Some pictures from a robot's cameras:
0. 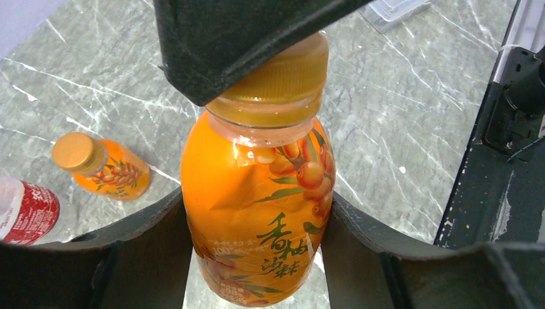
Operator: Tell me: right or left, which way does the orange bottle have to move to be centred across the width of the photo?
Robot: Right.
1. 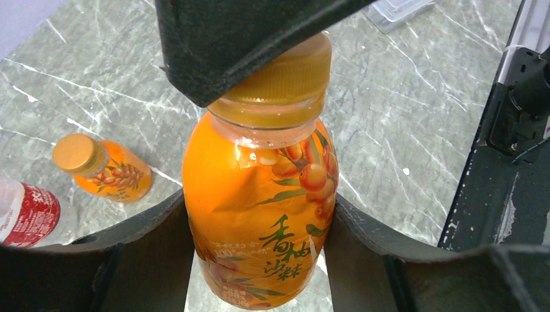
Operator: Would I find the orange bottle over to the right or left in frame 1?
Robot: Left.
